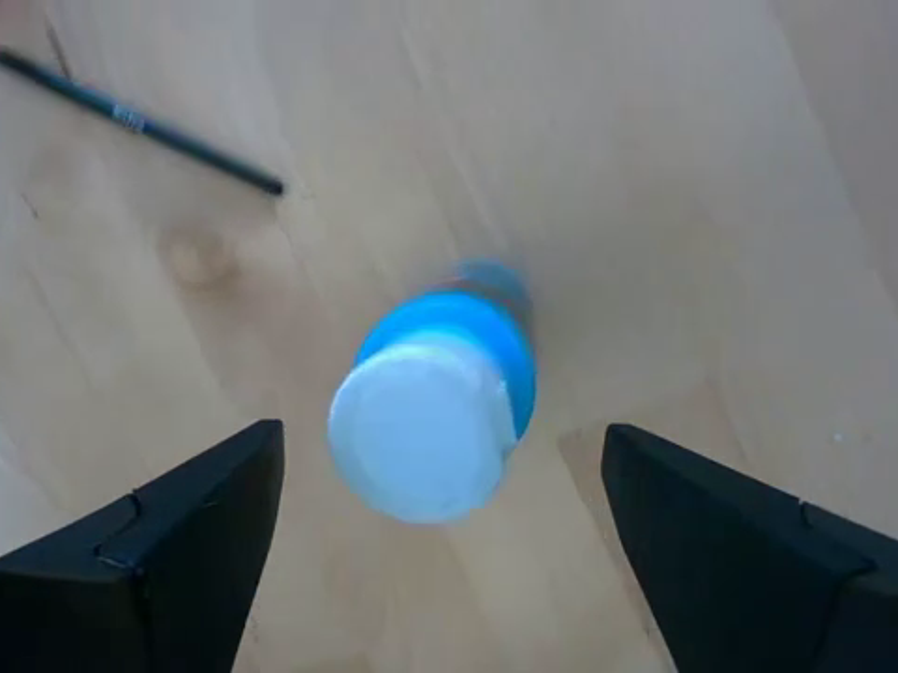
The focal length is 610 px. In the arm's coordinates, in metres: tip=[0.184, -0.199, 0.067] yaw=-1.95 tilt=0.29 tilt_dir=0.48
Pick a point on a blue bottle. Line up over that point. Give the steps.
Blue bottle: pixel (436, 400)
Going straight down, the gripper lands at: (441, 447)
Error right in the picture: about 0.002 m
Error up in the picture: about 0.015 m
Picture right, in the arm's axes = (cos(yaw), sin(yaw)) = (cos(-1.95), sin(-1.95)) = (-0.370, -0.929)
Picture up, in the arm's axes = (-sin(yaw), cos(yaw)) = (0.929, -0.370)
Move = error right * picture right + error up * picture up = 0.002 * (-0.370, -0.929) + 0.015 * (0.929, -0.370) = (0.013, -0.007) m
Target = tip + move = (0.184, -0.199) + (0.013, -0.007) = (0.197, -0.206) m
Distance to move = sqrt(0.013^2 + (-0.007)^2) = 0.015 m
Lined up before the move (within 0.02 m)? 0.015 < 0.02, so yes
